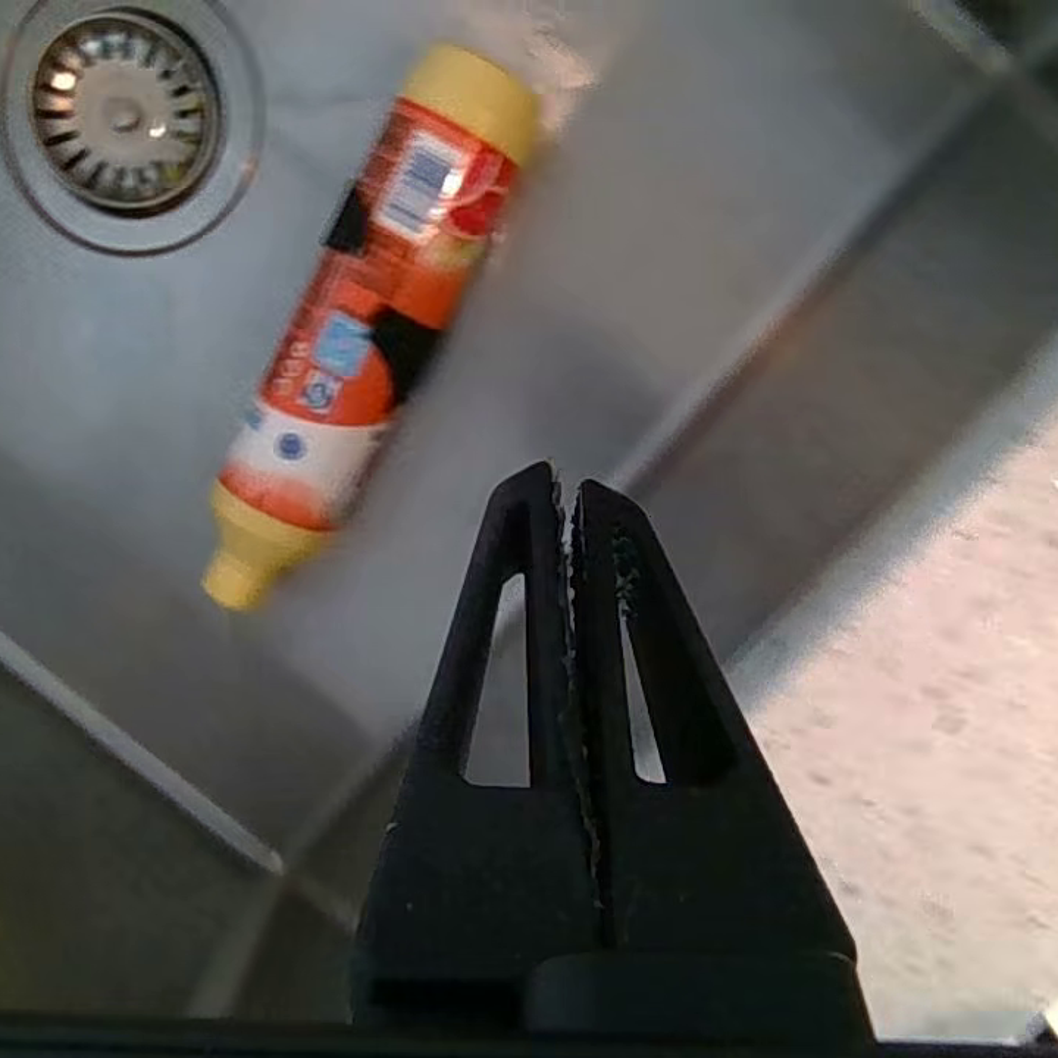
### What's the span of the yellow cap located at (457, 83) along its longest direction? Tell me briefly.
Probably 4.9 cm.

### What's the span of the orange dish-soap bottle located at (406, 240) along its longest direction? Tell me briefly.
Probably 23.2 cm.

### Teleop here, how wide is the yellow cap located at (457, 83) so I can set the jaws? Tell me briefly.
Probably around 2.5 cm.

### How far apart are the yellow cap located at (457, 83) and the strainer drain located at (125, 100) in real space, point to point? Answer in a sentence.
That's roughly 14.9 cm.

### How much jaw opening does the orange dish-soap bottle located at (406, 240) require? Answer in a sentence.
My estimate is 5.3 cm.

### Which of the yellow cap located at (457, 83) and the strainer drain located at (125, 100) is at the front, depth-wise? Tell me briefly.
Should be the yellow cap.

